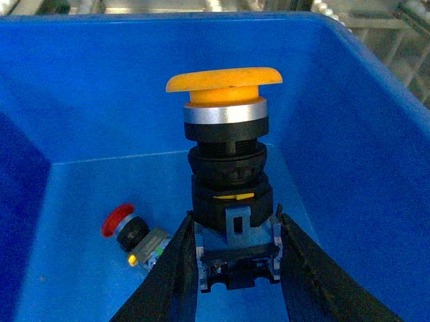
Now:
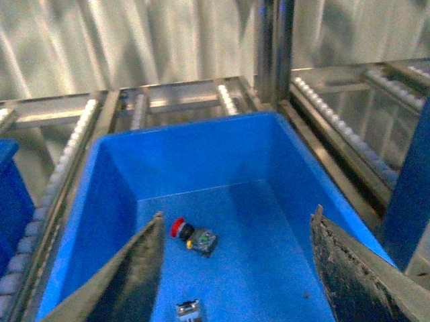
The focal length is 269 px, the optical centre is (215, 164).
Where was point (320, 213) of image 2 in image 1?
on the gripper
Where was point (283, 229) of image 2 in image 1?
hidden
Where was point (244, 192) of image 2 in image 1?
hidden
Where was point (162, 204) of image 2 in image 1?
[94, 174]
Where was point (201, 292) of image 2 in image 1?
out of view
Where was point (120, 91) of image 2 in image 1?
out of view
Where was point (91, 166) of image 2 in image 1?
out of view
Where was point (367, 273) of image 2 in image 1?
on the gripper
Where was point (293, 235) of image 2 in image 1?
hidden
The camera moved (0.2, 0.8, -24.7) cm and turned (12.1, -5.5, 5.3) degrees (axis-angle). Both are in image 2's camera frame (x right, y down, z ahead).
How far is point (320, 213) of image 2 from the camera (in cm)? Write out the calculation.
Same point in image 1: it moves with the camera, so can't triangulate
Depth ~ 9.6 cm
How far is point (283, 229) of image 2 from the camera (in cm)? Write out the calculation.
Same point in image 1: hidden, so can't triangulate
Depth ~ 50.7 cm
